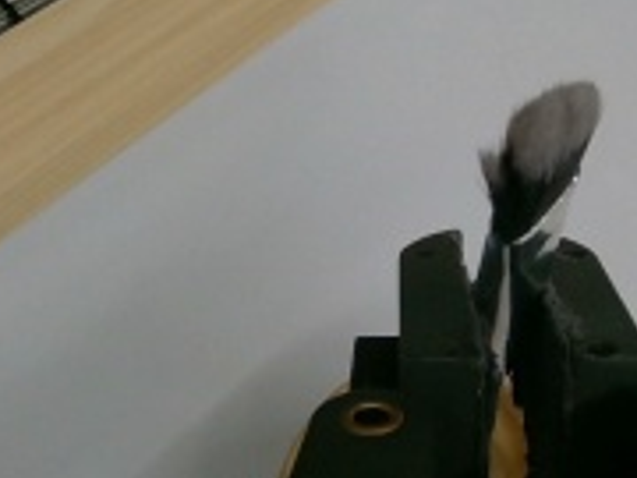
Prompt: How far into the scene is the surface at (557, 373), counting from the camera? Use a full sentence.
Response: The photo places the surface at (557, 373) at a depth of 3.2 in.

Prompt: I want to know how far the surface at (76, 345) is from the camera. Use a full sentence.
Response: The surface at (76, 345) has a depth from the camera of 11.6 in.

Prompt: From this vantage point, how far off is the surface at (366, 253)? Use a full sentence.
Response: The range from the camera to the surface at (366, 253) is 12.3 in.

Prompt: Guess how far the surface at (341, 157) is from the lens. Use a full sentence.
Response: Relative to the camera, the surface at (341, 157) sits at a depth of 13.0 in.

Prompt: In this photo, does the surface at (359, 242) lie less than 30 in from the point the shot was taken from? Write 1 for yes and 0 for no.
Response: 1

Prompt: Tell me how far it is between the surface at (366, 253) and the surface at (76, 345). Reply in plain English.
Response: Straight-line distance, the surface at (366, 253) to the surface at (76, 345): 4.5 in.

